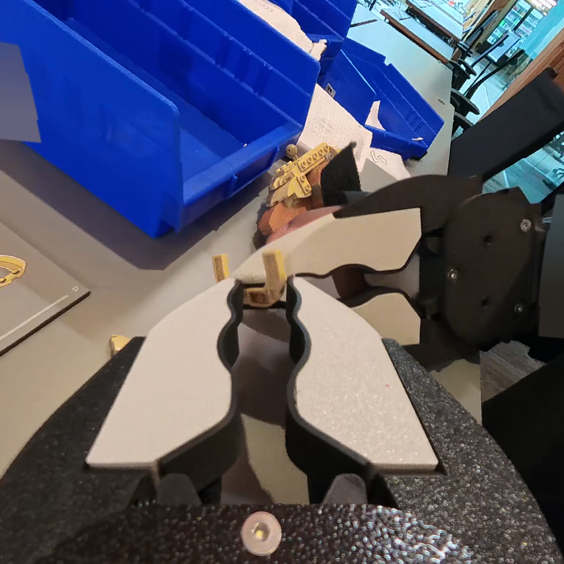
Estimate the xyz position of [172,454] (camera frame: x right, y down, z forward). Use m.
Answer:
(-0.021, 0.034, 0.060)

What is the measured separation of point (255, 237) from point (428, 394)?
9.16 inches

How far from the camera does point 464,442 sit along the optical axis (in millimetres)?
66

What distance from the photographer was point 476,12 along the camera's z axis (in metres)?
4.766

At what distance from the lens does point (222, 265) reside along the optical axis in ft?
0.523

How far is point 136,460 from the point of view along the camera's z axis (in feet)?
0.191

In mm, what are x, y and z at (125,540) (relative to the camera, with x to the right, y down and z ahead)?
(-23, 38, 44)

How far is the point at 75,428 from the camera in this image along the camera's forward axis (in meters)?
0.063

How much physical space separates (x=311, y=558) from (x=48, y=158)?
0.940 feet

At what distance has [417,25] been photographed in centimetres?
359.6

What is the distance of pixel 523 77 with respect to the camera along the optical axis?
1.340 m

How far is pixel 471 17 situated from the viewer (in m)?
4.806

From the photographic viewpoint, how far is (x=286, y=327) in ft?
0.805

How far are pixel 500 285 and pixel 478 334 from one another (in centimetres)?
2.6

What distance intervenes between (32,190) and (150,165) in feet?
0.315

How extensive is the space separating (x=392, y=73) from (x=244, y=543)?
100.2 centimetres

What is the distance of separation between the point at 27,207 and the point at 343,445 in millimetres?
242

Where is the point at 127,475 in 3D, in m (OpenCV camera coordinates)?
(-0.028, 0.036, 0.056)
